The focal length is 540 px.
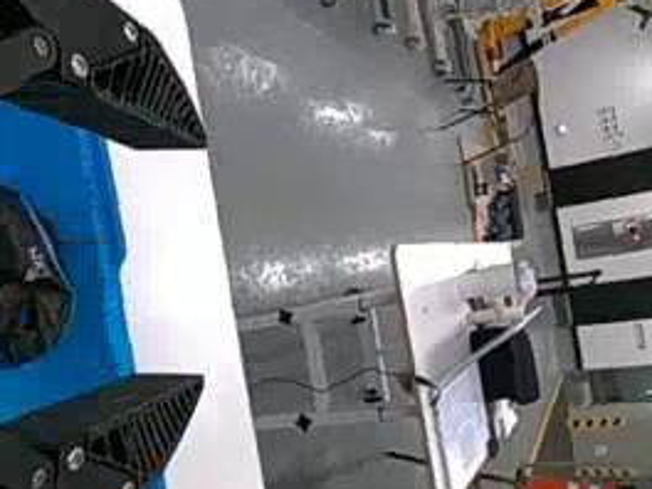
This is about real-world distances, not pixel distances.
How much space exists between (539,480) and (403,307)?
4.028 metres

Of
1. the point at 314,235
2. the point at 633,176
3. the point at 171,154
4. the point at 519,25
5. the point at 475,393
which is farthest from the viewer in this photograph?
the point at 633,176

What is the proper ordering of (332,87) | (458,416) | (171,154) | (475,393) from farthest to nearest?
(332,87), (475,393), (458,416), (171,154)

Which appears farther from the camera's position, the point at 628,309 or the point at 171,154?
the point at 628,309

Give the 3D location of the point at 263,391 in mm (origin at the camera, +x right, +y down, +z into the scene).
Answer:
(-203, 485, 1778)

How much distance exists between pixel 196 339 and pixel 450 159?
4000 mm

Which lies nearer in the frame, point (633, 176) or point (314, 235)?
point (314, 235)

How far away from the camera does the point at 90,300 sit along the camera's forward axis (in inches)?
14.16

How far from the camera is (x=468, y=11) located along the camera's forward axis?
4959mm

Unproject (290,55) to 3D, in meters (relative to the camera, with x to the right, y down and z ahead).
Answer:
(-0.147, -0.815, 2.359)

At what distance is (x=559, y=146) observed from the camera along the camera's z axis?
8.174 metres

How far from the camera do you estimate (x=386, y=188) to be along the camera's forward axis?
3.044m

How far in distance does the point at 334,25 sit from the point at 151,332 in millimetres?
2625

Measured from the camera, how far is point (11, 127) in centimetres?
36.4

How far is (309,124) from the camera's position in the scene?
7.922 feet

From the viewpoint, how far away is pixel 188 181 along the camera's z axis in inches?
21.44

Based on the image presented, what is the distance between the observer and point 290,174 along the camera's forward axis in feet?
7.276

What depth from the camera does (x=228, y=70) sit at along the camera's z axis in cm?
198.5

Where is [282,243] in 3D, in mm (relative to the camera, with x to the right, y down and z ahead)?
(-160, -4, 2090)

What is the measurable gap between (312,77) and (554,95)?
6936 millimetres

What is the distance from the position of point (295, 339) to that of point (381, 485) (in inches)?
34.37

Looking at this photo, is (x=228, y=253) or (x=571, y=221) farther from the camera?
(x=571, y=221)

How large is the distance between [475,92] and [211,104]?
393.2cm
